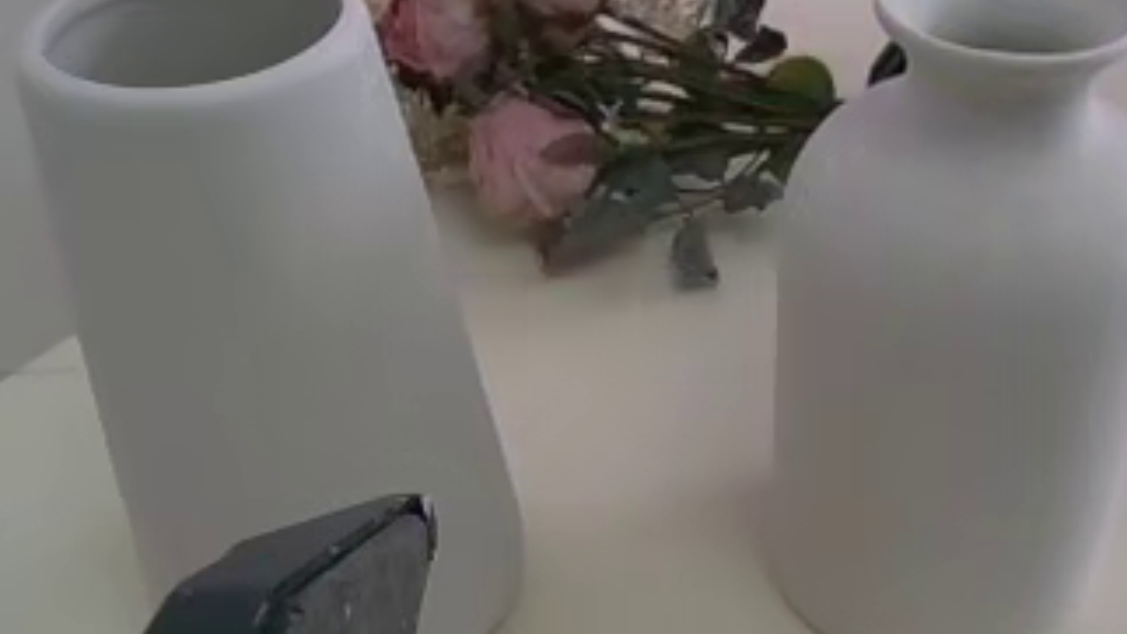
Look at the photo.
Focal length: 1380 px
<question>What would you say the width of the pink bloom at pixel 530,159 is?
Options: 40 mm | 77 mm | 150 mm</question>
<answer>40 mm</answer>
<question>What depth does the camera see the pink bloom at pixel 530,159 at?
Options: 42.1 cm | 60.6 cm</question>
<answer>42.1 cm</answer>
